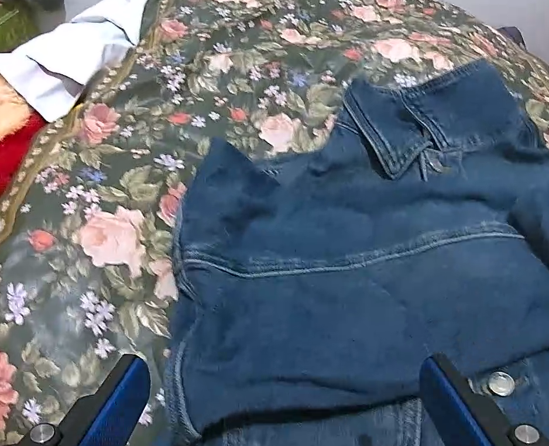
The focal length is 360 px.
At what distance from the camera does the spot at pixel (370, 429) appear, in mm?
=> 177mm
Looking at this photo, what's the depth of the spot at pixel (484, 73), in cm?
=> 29.8cm
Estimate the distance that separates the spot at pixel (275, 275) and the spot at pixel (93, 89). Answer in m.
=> 0.356m
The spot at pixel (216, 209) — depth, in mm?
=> 259mm
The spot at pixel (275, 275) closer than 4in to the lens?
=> No
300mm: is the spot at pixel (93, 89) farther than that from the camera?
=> Yes
